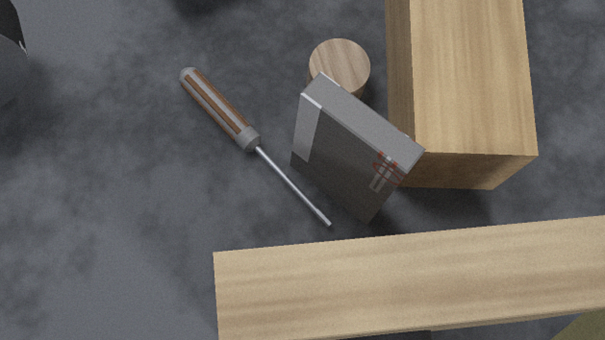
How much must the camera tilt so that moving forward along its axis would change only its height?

about 18°

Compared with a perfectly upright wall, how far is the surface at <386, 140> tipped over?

about 90°

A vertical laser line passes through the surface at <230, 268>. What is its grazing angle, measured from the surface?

about 90°

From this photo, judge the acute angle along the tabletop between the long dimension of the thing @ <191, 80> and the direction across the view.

about 47°

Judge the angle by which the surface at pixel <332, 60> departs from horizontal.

about 0°

